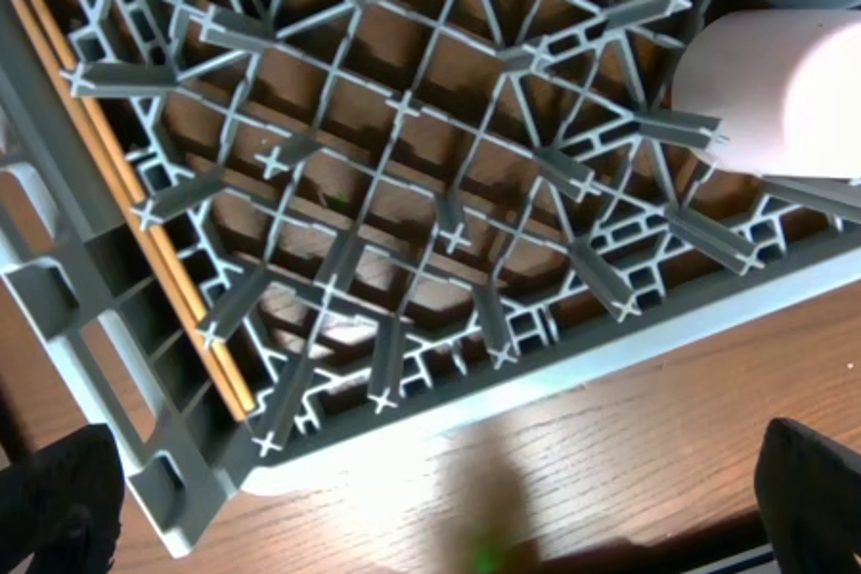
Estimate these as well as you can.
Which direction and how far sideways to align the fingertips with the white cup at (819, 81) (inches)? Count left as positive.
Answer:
-5.1
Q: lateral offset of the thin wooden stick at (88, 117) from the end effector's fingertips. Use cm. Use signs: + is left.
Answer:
16.8
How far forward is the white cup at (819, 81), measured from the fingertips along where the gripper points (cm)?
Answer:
14.7
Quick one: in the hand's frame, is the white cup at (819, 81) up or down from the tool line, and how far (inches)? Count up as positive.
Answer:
1.4
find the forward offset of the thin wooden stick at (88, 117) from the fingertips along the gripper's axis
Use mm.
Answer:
217
